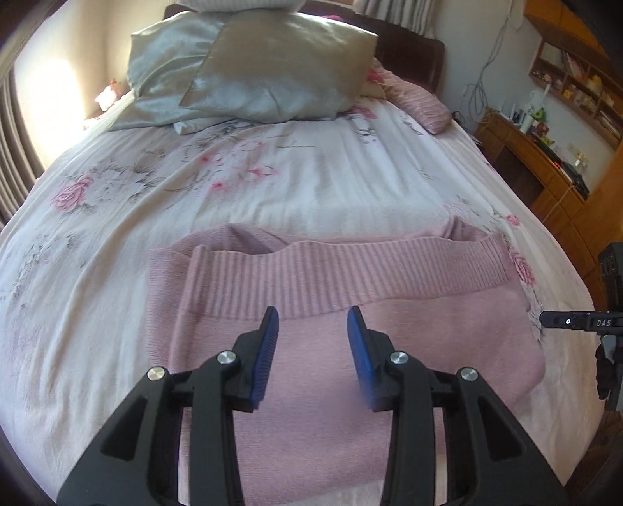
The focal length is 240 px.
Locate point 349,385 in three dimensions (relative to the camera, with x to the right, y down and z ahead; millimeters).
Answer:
(32, 116, 189)

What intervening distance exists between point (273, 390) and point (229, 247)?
15.7cm

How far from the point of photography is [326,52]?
44.1 cm

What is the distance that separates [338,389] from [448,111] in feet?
3.735

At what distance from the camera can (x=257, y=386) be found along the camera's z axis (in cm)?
7.0

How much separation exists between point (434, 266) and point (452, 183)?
0.352m

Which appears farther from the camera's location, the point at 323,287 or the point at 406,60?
the point at 406,60

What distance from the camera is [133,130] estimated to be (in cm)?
40.6

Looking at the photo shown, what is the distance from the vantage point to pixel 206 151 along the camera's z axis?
1.163 feet

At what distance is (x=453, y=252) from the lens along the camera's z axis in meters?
0.293

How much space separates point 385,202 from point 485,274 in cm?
19.0

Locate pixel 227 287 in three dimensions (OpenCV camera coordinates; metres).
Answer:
(-0.085, 0.032, 0.227)

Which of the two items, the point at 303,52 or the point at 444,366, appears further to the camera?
the point at 303,52

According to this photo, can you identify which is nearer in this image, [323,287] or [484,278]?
[323,287]

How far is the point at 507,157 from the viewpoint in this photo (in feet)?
4.694

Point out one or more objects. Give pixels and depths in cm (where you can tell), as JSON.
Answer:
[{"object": "floral bedspread", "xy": [296, 187], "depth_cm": 34.1}, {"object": "bed", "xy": [117, 241], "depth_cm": 22.5}, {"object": "wooden desk", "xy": [537, 164]}, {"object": "pink sweater", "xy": [335, 343], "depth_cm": 21.2}]

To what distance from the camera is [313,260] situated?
0.246 metres

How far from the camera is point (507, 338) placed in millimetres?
236
